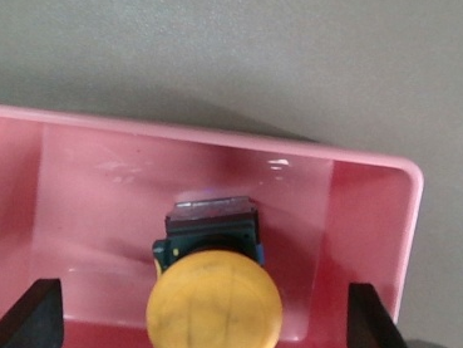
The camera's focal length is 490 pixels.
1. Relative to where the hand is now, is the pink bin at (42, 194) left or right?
left
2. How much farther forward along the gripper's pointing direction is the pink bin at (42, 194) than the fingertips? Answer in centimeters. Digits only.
4.7
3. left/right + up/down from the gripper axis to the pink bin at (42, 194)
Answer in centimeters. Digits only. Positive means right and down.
(-7.4, -2.2)
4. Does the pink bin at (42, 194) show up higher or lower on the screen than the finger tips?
higher
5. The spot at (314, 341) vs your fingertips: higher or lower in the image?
lower
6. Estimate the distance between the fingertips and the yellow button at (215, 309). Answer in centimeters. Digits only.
3.0
